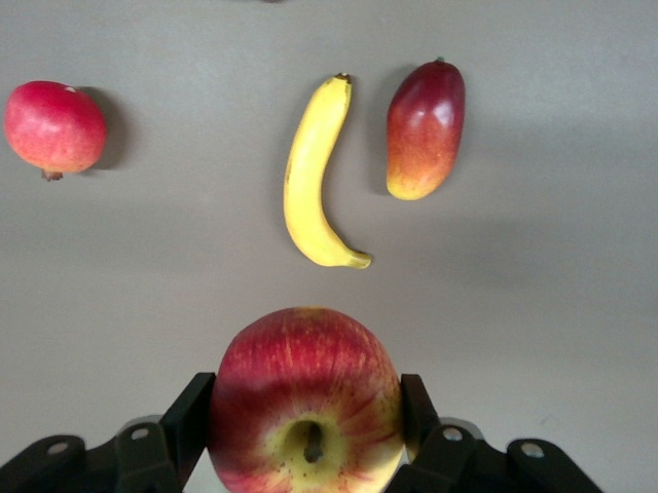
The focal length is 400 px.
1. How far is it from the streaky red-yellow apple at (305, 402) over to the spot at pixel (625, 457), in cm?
60.5
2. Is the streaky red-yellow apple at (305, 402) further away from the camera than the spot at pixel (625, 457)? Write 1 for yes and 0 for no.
0
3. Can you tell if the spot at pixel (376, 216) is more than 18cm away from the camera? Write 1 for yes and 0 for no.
1
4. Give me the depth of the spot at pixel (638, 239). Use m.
0.420
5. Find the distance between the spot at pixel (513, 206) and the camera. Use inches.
16.2
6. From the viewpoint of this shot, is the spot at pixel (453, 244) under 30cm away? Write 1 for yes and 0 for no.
0
